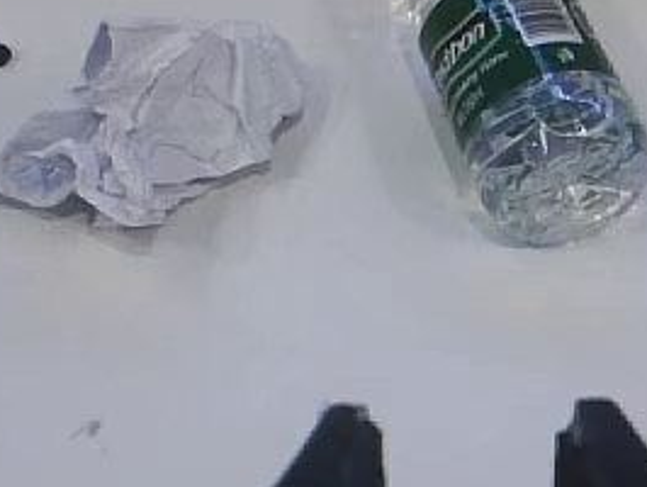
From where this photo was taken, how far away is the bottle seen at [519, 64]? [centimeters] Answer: Measured from the camera, the bottle seen at [519, 64] is 38.8 cm away.
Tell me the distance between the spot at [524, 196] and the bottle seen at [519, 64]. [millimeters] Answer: The real-world distance between the spot at [524, 196] and the bottle seen at [519, 64] is approximately 44 mm.
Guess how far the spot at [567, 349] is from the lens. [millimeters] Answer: The estimated depth of the spot at [567, 349] from the camera is 389 mm.
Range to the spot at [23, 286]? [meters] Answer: From the lens, the spot at [23, 286] is about 0.411 m away.
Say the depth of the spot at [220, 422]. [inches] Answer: In this image, the depth of the spot at [220, 422] is roughly 14.9 in.
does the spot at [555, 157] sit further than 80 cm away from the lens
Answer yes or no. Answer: No.
